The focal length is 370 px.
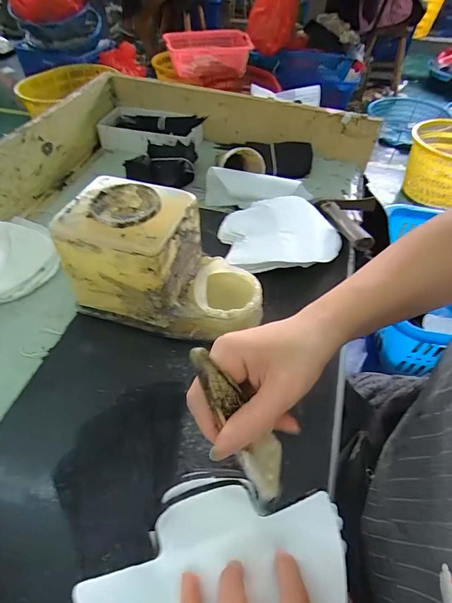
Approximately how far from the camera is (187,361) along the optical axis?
380 mm

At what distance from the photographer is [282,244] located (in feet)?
1.58

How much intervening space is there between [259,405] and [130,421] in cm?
15.8

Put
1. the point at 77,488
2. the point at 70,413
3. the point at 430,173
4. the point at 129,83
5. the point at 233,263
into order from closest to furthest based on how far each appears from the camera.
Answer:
the point at 77,488
the point at 70,413
the point at 233,263
the point at 129,83
the point at 430,173

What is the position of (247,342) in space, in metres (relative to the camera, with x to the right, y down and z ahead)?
(0.013, 0.026, 0.230)

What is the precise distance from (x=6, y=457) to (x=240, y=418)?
232mm

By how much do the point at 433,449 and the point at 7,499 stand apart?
0.32 meters

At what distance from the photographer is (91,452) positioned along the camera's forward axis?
302 mm

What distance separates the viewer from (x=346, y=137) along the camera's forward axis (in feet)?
2.36

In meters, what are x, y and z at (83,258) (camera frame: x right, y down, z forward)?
(-0.136, -0.041, 0.349)

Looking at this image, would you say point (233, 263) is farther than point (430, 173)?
No

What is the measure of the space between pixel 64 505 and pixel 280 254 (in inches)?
13.70

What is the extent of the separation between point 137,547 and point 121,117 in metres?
0.80

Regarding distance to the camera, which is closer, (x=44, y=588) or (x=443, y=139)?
(x=44, y=588)

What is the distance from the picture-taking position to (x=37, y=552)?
10.25 inches

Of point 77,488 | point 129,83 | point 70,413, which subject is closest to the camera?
point 77,488

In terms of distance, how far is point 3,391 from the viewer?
384 millimetres

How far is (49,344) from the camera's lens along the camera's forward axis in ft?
1.40

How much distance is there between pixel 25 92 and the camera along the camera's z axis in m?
2.28

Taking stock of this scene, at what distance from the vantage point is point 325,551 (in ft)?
0.81

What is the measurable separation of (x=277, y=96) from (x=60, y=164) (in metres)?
0.42

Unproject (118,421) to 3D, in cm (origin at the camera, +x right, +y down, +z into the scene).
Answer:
(-9.7, 10.8, 32.2)
